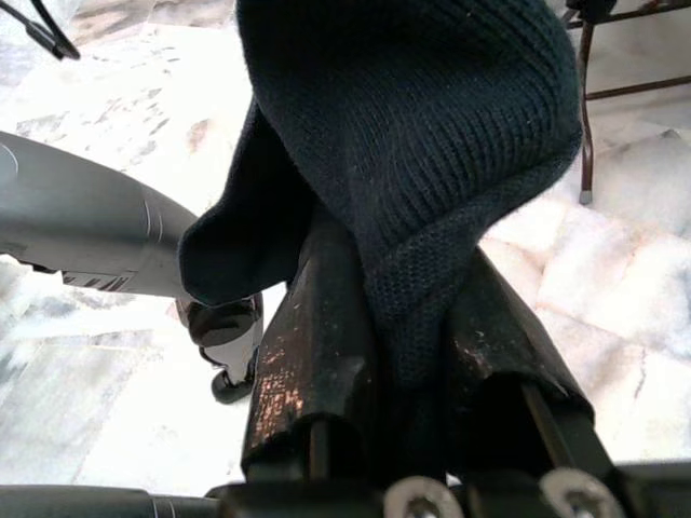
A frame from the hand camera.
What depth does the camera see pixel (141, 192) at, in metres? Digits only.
0.313
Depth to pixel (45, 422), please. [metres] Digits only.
0.875
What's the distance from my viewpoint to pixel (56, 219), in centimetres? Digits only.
25.7
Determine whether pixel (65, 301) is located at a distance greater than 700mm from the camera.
Yes.
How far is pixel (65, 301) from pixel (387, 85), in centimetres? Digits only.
117.0
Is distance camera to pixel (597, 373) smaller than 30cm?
No.
